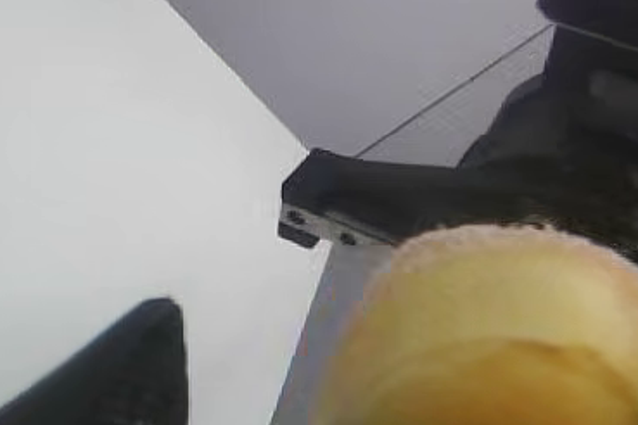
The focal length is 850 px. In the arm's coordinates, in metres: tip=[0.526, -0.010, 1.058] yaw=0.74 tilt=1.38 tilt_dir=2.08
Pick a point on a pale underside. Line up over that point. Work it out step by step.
Pale underside: pixel (497, 412)
Going straight down, the gripper lands at: (435, 358)
Offset right in the picture ~ -0.001 m
Offset up in the picture ~ -0.014 m
Picture right, in the arm's axes = (cos(yaw), sin(yaw)) = (cos(0.74), sin(0.74)) = (0.738, 0.674)
Picture up, in the arm's axes = (-sin(yaw), cos(yaw)) = (-0.674, 0.738)
Move = offset right * picture right + offset up * picture up = -0.001 * (0.738, 0.674) + (-0.014) * (-0.674, 0.738) = (0.009, -0.011) m
New position = tip + move = (0.526, -0.010) + (0.009, -0.011) = (0.535, -0.021) m
Distance to move = sqrt(0.009**2 + (-0.011)**2) = 0.014 m
Lined up already (within 0.02 m)? 0.014 < 0.02, so yes
